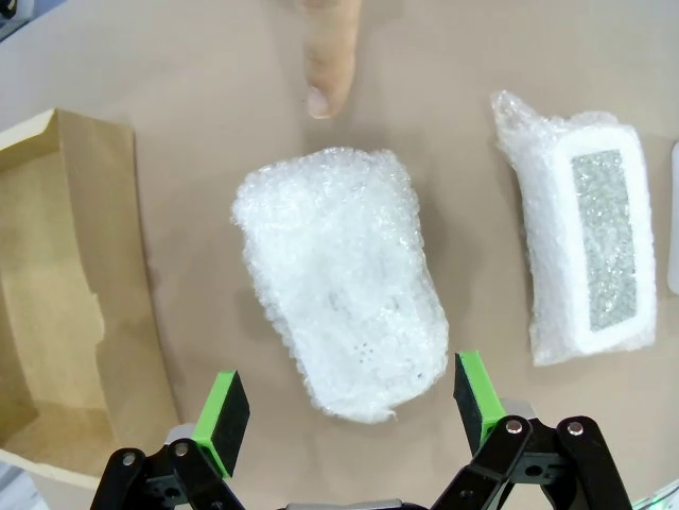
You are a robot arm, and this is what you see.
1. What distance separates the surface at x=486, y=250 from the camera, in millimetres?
252
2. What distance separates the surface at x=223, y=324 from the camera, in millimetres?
264
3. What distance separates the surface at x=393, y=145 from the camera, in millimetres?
244
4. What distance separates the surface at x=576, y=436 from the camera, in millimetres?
82
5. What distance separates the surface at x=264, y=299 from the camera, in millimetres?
201
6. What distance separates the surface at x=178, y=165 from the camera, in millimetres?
249
